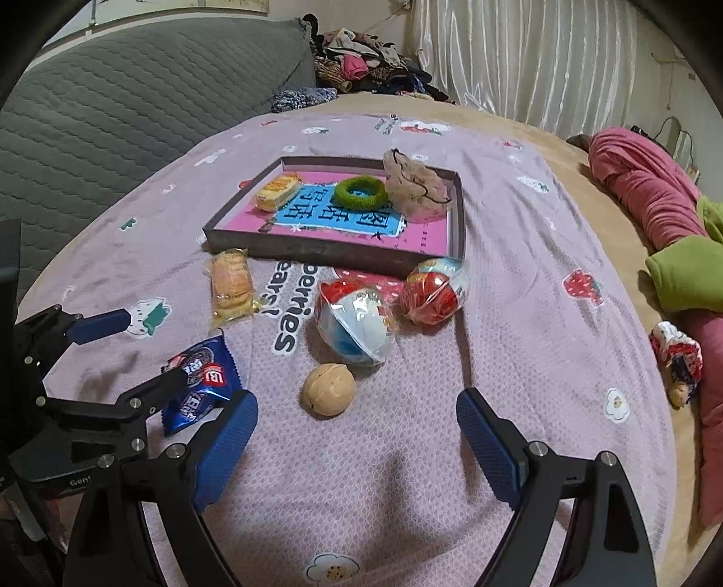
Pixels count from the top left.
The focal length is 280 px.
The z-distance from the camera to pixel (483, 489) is 5.4 inches.
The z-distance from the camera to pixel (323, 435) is 6.5 inches.
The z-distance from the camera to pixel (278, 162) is 16.4 inches.
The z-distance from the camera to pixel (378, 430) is 6.6 inches.
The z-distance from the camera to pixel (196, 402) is 6.5 inches.
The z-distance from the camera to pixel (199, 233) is 13.0 inches.
